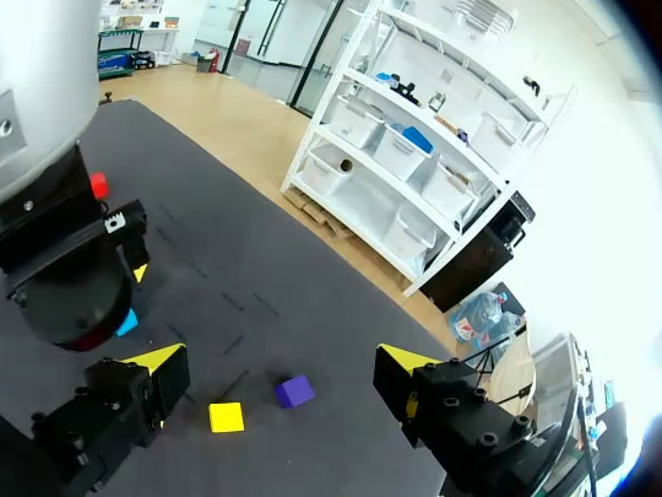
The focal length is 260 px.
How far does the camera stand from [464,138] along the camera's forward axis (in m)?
1.133

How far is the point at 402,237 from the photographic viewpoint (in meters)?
1.519

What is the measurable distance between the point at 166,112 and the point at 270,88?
1685 mm

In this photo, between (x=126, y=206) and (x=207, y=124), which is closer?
(x=126, y=206)

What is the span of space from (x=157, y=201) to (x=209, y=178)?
121 millimetres

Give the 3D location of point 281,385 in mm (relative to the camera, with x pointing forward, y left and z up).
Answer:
(251, 50, -150)

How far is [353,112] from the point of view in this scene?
4.224 ft

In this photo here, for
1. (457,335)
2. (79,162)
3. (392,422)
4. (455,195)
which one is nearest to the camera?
(79,162)

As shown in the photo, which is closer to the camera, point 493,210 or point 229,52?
point 493,210

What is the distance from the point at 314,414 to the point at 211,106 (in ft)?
9.031

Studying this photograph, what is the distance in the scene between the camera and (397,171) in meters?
1.350

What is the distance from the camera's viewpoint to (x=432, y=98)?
3.843 feet

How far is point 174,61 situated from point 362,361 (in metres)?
4.295

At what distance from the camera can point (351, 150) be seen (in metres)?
1.387

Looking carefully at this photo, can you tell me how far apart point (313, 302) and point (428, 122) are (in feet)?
3.931

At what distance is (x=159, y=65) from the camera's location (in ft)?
7.658

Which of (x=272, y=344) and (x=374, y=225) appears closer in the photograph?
(x=272, y=344)

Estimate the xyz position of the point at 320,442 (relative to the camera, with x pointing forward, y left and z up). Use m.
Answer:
(0.246, 0.003, -0.230)

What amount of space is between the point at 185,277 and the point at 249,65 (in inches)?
146.43

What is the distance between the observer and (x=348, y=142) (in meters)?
1.393

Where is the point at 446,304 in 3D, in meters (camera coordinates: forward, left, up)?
(1.682, -0.832, -0.385)

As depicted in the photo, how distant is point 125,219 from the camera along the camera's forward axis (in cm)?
14.5

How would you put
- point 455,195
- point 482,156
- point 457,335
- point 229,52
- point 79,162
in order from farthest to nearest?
point 229,52 → point 457,335 → point 455,195 → point 482,156 → point 79,162
